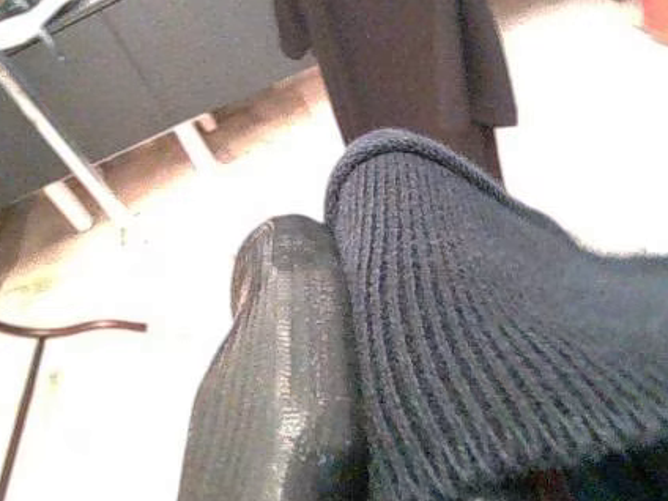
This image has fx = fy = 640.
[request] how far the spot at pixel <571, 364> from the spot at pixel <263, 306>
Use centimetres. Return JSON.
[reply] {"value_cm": 3.0}
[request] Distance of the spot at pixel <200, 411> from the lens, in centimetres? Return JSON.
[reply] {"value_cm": 6.5}
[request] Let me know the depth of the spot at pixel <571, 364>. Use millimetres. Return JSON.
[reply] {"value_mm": 55}
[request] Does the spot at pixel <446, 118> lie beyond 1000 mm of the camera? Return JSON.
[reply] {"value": false}
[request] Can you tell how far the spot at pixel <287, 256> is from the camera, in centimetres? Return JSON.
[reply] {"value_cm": 7.4}
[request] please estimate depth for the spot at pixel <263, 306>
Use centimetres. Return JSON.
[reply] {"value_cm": 6.7}
